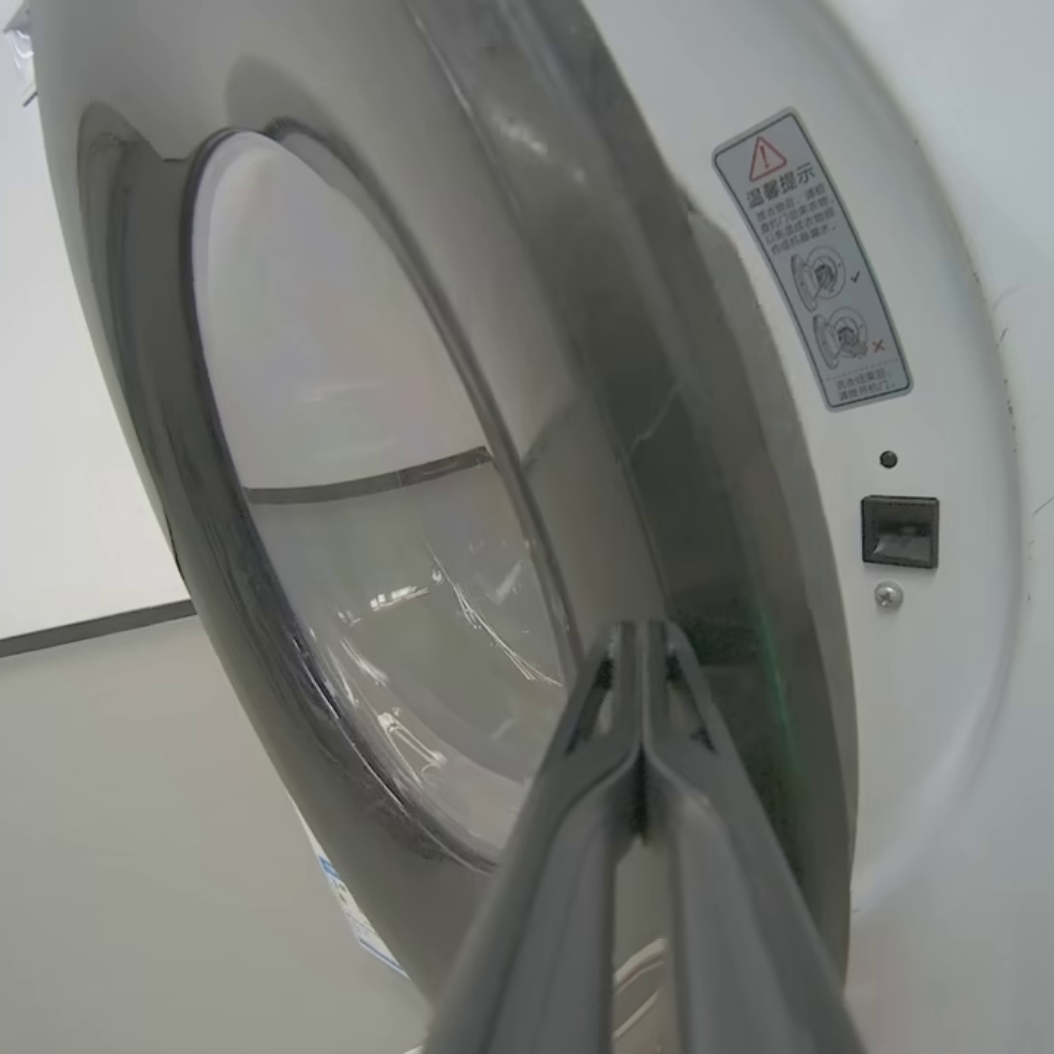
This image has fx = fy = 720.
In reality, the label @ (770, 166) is 0.024 m wide.
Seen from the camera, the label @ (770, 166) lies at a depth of 0.197 m.
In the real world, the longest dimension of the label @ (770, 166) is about 0.082 m.
